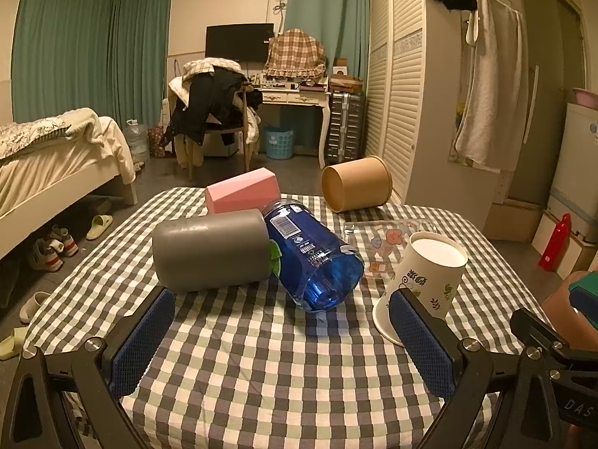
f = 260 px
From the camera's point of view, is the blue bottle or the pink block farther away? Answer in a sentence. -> It's the pink block.
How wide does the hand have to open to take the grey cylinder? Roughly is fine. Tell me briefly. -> About 0.07m.
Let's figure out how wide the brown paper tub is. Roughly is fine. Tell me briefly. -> Around 0.07m, I'd say.
